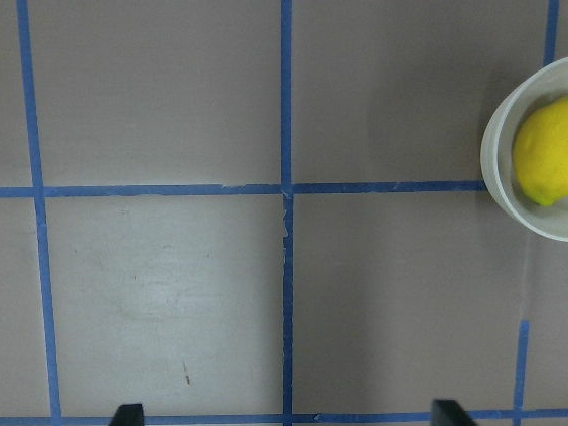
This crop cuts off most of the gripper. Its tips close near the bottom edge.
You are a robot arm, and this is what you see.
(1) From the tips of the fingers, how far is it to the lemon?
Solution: about 36.4 cm
